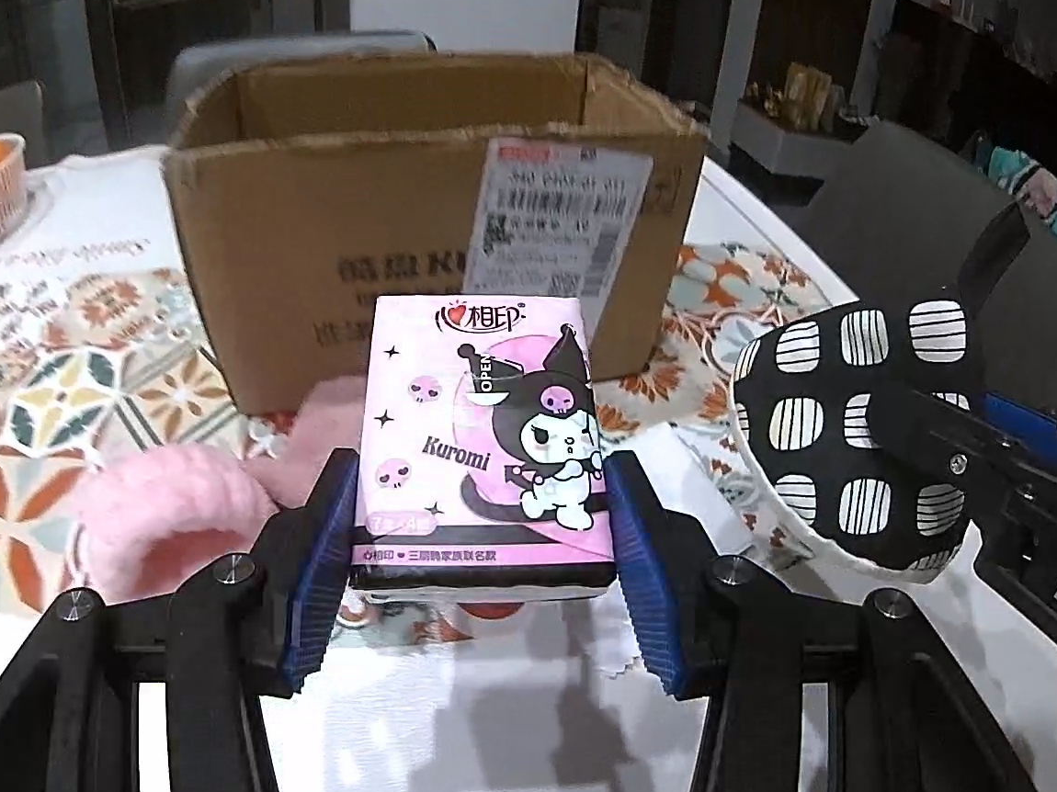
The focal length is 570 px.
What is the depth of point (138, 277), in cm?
38.2
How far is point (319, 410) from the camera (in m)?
0.250
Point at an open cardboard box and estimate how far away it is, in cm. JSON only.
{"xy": [434, 219], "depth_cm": 22.7}
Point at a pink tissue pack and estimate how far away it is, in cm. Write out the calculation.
Location: (489, 430)
Endpoints: (360, 450), (605, 447)
Span in the image = √((605 − 360)² + (450 − 447)²) = 245 px
Real span ≈ 5.0 cm
Distance from the camera = focal length × real span / span in the image = 570 × 5.0 / 245 = 11.6 cm
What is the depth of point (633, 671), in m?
0.188
